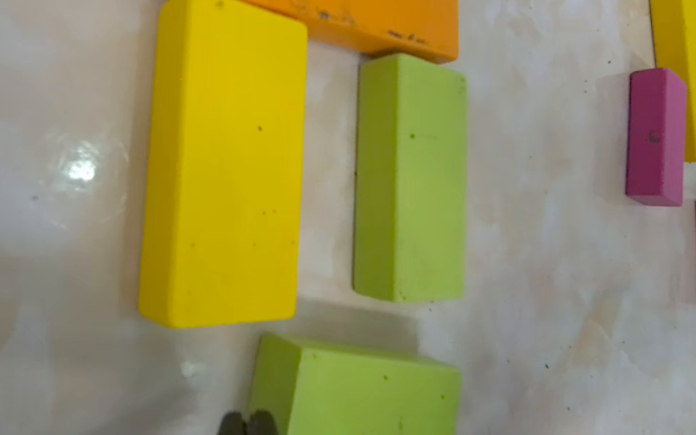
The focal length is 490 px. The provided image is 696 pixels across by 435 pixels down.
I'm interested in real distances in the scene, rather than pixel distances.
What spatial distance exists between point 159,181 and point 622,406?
0.840ft

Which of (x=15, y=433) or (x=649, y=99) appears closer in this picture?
(x=15, y=433)

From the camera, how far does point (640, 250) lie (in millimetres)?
287

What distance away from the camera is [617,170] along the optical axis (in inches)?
10.52

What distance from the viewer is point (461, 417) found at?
0.178 metres

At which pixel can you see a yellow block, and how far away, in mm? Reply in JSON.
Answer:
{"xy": [223, 161], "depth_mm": 92}

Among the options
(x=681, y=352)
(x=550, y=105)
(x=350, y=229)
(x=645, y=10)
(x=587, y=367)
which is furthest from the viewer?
(x=681, y=352)

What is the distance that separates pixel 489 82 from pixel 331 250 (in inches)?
3.67

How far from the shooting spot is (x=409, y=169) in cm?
13.2

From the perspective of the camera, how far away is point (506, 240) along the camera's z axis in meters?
0.196

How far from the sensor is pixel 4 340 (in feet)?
0.257

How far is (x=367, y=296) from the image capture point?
0.145 m

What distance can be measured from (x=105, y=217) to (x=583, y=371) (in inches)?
8.57

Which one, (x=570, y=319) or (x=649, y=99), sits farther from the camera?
(x=649, y=99)

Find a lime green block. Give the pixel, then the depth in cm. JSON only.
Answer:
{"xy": [410, 181], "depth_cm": 13.3}

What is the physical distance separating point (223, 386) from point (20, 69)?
0.247ft

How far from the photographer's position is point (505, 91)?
0.194 metres

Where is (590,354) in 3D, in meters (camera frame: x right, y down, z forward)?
(0.101, 0.054, 0.246)

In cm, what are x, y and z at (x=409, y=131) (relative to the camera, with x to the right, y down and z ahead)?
(1.5, -2.1, 13.2)
